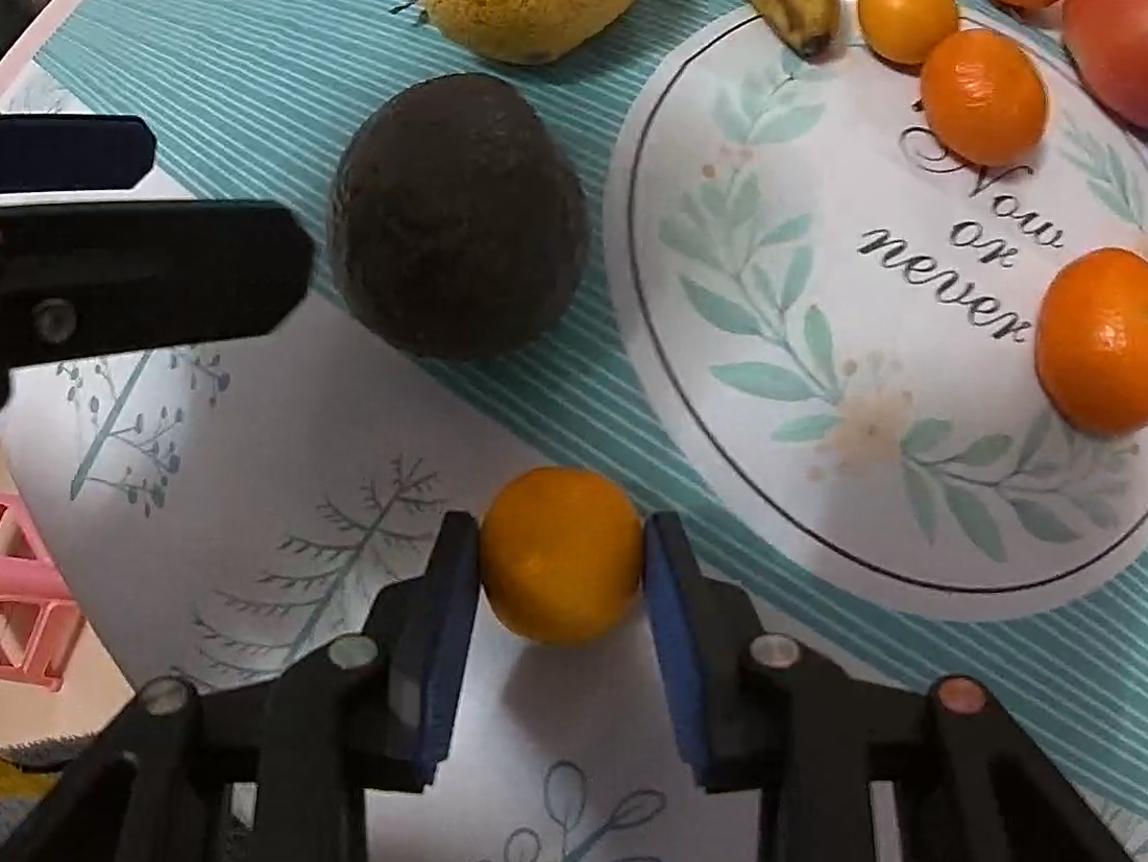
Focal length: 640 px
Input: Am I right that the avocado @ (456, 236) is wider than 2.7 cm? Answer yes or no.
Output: yes
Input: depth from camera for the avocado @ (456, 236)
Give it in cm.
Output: 11.0
